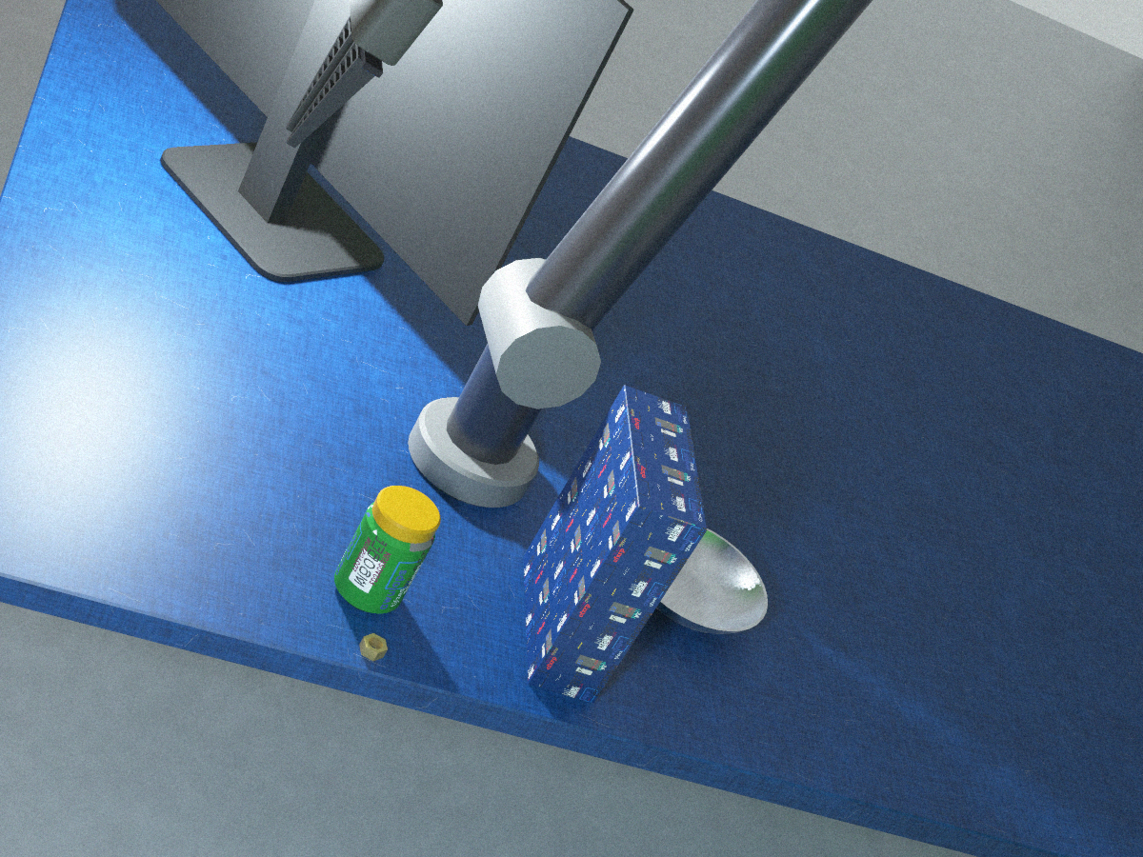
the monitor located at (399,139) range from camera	1.78 m
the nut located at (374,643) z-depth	1.48 m
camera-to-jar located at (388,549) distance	1.47 m
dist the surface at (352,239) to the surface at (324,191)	0.08 m
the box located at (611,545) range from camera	1.45 m
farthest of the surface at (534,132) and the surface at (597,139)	The surface at (597,139)
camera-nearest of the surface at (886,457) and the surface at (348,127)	The surface at (348,127)
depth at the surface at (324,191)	1.99 m
